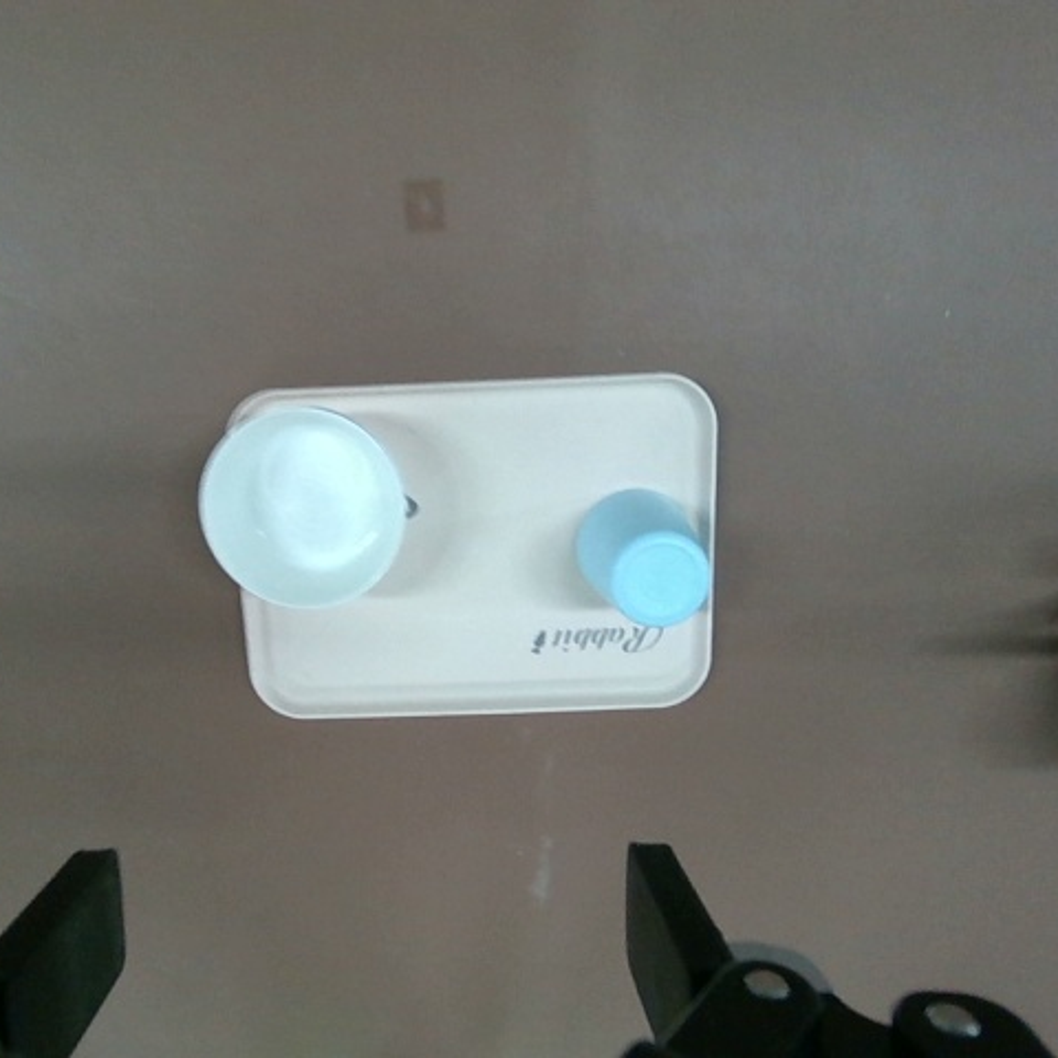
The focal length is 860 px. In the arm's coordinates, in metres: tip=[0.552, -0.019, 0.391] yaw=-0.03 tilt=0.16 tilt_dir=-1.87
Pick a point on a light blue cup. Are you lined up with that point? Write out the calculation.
Light blue cup: at (642, 560)
Where the gripper would land: (442, 484)
Error right in the image ~ 0.112 m
Error up in the image ~ -0.029 m
Image right, in the arm's axes = (cos(yaw), sin(yaw)) = (cos(-0.03), sin(-0.03)) = (1.000, -0.030)
Image up, in the arm's axes = (-sin(yaw), cos(yaw)) = (0.030, 1.000)
Move = error right * image right + error up * image up = 0.112 * (1.000, -0.030) + (-0.029) * (0.030, 1.000) = (0.111, -0.032) m
Goal = tip + move = (0.552, -0.019) + (0.111, -0.032) = (0.663, -0.051) m
Length of the move = sqrt(0.111**2 + (-0.032)**2) = 0.116 m
Lined up (within 0.02 m)? 0.116 >= 0.02, so no
